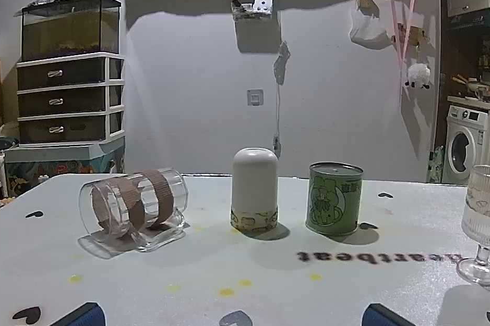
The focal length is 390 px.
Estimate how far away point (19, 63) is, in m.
1.075
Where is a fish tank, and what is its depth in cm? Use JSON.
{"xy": [71, 31], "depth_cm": 107.8}
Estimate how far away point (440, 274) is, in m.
0.394
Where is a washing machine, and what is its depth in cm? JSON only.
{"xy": [466, 143], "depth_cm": 267.6}
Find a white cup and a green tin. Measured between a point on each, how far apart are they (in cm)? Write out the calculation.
White cup: pixel (255, 196), depth ≈ 50.3 cm
Green tin: pixel (335, 197), depth ≈ 48.3 cm
Offset in the image plane ≈ 10.1 cm
Depth offset = 50.3 - 48.3 = 2.0 cm
Total distance = sqrt(offset in the image plane^2 + depth offset^2) = sqrt(10.1^2 + 2.0^2) = 10.3 cm
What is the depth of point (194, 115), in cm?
132.8
